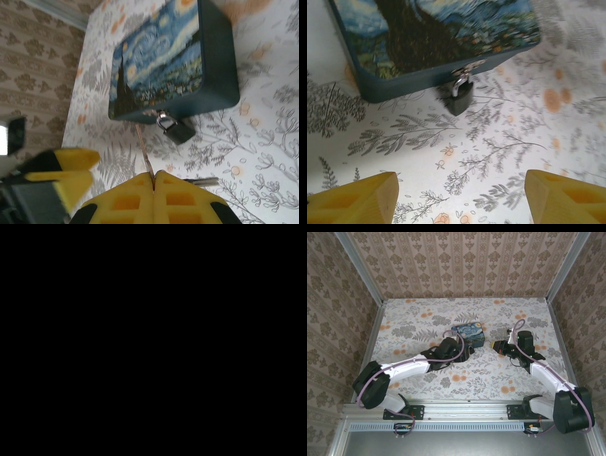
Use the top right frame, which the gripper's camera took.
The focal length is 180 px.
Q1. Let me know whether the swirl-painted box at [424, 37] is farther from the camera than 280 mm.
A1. No.

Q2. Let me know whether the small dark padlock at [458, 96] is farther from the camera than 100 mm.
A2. Yes.

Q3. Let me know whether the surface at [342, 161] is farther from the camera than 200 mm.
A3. No.

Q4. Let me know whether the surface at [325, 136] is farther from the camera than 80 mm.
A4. Yes.

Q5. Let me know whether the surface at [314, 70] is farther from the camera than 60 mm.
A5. Yes.

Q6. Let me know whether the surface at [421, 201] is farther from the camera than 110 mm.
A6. Yes.

